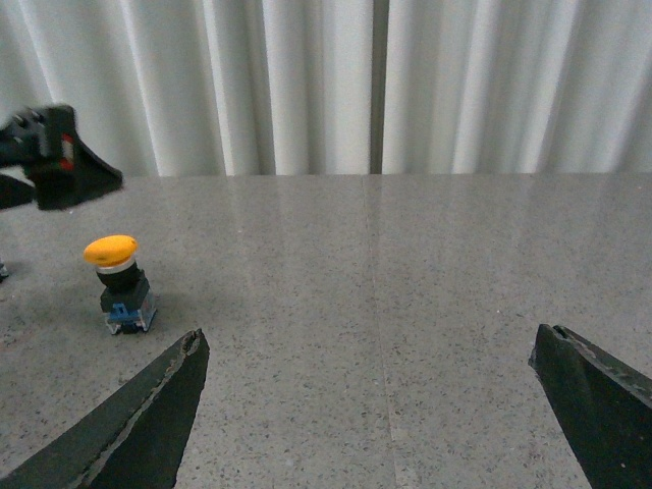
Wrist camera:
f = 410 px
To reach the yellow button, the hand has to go left.
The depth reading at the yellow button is 311 mm.
